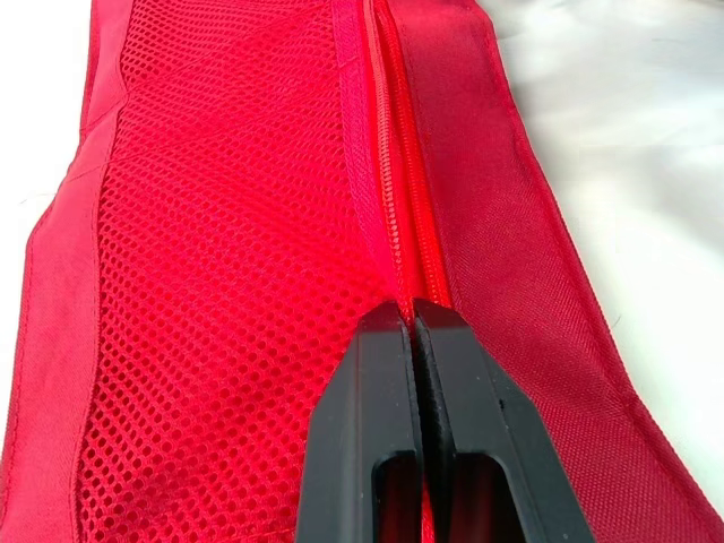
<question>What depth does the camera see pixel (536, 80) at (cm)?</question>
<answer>14.7 cm</answer>
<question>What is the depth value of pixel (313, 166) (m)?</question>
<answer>0.129 m</answer>
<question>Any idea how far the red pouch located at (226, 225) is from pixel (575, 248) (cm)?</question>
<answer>9.9 cm</answer>
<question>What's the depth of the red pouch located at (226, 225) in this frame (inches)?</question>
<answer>5.1 in</answer>
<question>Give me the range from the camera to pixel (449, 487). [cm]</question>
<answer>6.1 cm</answer>
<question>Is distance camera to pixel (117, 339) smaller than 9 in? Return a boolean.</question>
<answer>true</answer>
